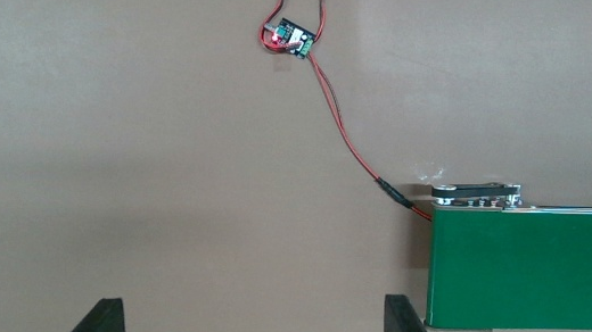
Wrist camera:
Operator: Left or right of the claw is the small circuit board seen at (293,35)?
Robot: Right.
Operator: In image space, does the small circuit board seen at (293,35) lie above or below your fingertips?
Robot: Above.
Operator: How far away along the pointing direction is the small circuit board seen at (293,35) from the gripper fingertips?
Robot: 41.2 cm.
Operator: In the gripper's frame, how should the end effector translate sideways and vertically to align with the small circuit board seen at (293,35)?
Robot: 2.0 cm right, 16.0 cm up.
